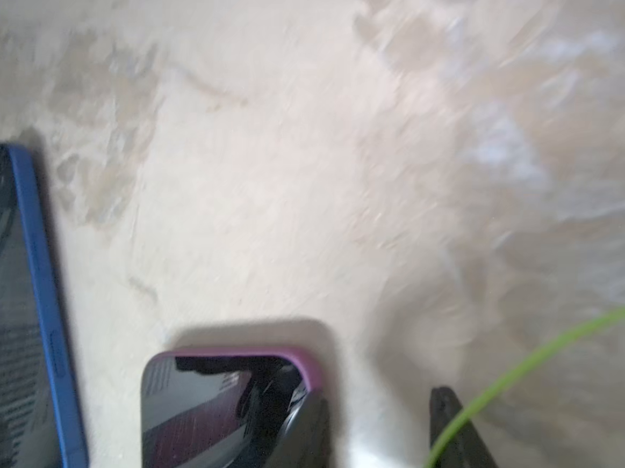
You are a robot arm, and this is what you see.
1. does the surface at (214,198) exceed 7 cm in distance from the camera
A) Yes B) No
A)
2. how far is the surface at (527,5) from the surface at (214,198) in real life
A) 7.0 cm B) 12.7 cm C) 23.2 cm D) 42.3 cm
B)
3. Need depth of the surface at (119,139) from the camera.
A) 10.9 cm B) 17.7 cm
B)
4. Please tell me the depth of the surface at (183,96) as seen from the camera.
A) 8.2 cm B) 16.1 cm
B)
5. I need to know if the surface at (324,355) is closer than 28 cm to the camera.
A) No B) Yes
B)
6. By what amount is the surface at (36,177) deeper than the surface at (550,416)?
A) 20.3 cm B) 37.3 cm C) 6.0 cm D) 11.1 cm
D)
